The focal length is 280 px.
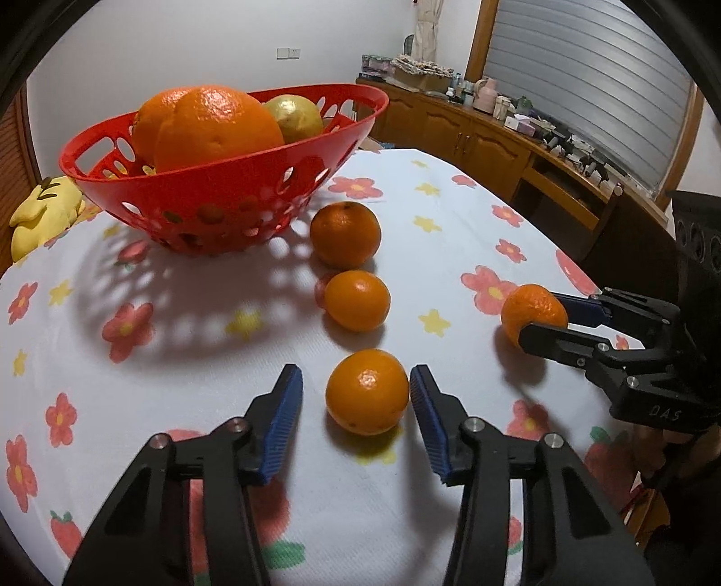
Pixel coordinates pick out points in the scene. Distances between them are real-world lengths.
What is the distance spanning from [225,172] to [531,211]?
1.73 meters

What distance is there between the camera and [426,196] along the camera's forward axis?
0.908 feet

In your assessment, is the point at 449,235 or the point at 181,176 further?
the point at 449,235

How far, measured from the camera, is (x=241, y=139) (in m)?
0.11

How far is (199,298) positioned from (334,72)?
2.25 meters

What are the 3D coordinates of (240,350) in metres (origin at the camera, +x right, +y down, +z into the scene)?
(-0.062, 0.027, 0.135)

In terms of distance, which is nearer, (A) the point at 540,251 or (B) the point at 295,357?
(B) the point at 295,357

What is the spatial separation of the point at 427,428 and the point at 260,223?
13.9cm

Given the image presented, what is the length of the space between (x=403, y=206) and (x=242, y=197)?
0.18 meters

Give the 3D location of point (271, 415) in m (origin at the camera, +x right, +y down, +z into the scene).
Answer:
(-0.029, 0.039, 0.083)

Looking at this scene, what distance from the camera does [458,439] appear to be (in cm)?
7.2

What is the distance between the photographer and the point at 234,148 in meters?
0.11

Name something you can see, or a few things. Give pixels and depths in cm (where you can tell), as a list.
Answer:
- wooden sideboard (473, 131): 116.0 cm
- smaller orange (367, 391): 10.1 cm
- yellow plush toy (43, 217)
- red perforated basket (216, 199): 10.5 cm

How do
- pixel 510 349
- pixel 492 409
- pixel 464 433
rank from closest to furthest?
pixel 464 433
pixel 492 409
pixel 510 349

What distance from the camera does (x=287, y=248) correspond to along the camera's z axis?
0.19 meters

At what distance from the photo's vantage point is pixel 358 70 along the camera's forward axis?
164.5 centimetres

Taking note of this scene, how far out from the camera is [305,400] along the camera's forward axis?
124 millimetres

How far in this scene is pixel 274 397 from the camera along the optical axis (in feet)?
0.31
